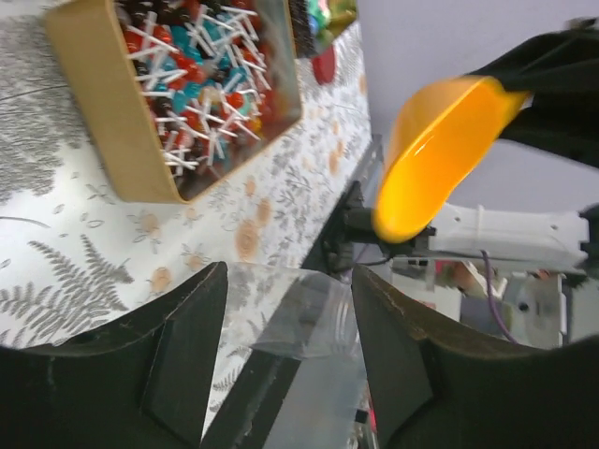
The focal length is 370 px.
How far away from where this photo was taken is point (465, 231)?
20.69 inches

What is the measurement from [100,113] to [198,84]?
3.57 inches

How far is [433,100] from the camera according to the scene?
187mm

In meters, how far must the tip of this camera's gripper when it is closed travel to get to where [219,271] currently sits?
0.029

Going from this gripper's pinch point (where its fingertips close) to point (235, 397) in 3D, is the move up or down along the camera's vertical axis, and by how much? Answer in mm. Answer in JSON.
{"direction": "down", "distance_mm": 153}

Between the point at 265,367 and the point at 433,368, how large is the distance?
385 mm

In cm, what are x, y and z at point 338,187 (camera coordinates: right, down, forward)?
(7.6, -6.6, 60.6)

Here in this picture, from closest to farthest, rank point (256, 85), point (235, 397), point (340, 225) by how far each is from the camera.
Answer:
point (256, 85) < point (235, 397) < point (340, 225)

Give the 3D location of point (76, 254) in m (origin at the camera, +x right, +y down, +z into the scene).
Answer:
(-0.124, 0.016, 0.210)

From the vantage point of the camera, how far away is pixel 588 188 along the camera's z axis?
724mm

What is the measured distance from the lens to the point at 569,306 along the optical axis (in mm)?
771

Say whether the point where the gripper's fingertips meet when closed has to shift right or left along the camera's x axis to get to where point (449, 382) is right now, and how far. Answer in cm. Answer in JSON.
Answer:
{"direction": "right", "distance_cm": 2.6}

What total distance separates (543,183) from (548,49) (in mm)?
630

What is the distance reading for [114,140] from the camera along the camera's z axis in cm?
20.6

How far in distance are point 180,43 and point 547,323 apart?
961 mm

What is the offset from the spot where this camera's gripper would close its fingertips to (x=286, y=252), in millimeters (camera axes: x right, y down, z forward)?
(-5, 12, 303)

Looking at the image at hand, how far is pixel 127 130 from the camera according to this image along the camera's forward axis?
0.198 meters

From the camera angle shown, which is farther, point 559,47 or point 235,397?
point 235,397

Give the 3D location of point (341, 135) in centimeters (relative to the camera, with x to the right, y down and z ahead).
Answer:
(8.1, -15.3, 60.4)

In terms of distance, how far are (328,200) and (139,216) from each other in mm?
358

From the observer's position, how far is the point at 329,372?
2.072ft

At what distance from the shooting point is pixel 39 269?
19.2 cm

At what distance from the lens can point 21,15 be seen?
17.7 cm

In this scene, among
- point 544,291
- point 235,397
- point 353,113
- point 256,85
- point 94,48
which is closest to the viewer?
point 94,48

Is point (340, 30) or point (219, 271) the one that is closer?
point (219, 271)

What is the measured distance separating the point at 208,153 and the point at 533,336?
1045mm

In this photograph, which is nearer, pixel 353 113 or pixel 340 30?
pixel 340 30
